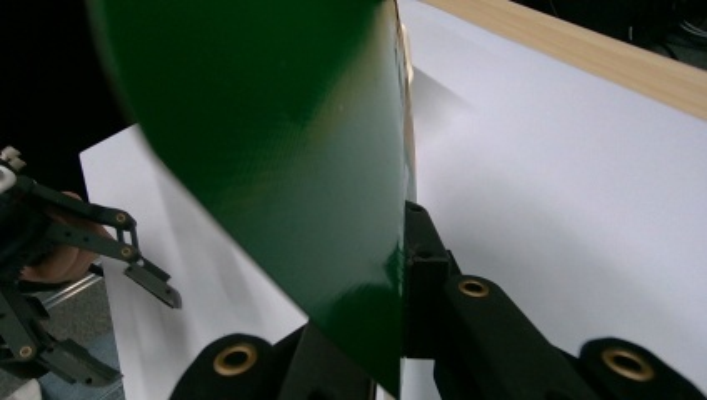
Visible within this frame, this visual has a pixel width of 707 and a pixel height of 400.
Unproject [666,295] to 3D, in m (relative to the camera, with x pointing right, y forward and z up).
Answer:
(0.198, 0.228, -0.061)

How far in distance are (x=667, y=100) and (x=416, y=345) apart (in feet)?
1.335

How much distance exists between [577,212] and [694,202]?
76 millimetres

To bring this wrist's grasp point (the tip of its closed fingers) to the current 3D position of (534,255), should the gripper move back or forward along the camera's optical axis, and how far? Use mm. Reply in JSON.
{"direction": "forward", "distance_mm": 150}

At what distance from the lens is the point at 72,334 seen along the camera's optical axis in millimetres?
1091

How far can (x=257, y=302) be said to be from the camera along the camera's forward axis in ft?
0.953

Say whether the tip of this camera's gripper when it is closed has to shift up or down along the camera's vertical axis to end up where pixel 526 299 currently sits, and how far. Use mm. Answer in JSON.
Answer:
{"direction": "down", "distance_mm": 61}

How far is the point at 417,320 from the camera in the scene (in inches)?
3.14

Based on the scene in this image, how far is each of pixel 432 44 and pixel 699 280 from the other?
0.355 meters

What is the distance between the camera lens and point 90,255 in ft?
0.861

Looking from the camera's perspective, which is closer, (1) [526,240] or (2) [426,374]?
(2) [426,374]

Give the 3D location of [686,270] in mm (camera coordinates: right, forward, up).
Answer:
(216, 234, -46)

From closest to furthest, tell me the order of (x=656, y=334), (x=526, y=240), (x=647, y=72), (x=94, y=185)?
1. (x=656, y=334)
2. (x=526, y=240)
3. (x=647, y=72)
4. (x=94, y=185)

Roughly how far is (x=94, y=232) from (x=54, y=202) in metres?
0.029

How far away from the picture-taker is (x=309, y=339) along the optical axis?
2.43 inches

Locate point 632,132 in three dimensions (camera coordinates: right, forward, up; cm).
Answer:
(23.9, 30.7, 5.7)

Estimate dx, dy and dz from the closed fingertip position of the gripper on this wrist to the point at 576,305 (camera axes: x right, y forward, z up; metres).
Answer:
(0.138, 0.124, -0.063)

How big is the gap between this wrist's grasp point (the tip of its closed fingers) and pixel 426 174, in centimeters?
22.8

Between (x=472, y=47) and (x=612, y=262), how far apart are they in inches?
11.56

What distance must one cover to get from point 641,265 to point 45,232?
383mm

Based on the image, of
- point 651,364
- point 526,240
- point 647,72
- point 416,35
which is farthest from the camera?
point 416,35

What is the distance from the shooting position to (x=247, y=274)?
1.014ft

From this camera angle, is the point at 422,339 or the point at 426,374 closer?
the point at 422,339

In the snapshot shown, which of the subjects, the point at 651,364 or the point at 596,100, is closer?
the point at 651,364

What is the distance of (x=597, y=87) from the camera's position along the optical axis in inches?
13.69

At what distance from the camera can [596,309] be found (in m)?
0.232

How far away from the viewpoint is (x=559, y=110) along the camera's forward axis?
1.117 feet
